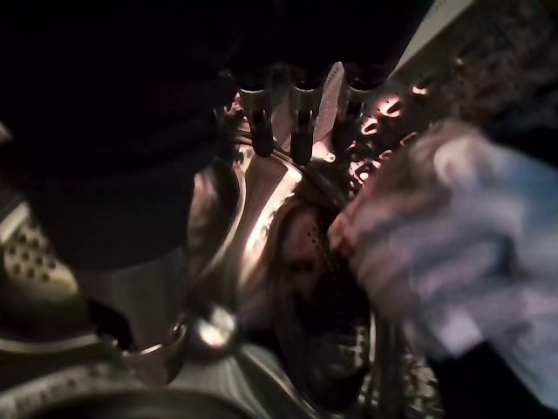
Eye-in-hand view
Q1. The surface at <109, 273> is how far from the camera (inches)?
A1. 2.5 in.

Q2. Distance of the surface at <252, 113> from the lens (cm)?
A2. 14.1 cm.

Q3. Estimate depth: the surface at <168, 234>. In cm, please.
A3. 6.4 cm.

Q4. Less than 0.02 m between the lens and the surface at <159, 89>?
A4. No.

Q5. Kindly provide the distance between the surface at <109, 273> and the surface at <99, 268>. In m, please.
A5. 0.002 m.

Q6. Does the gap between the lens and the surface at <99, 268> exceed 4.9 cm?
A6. Yes.

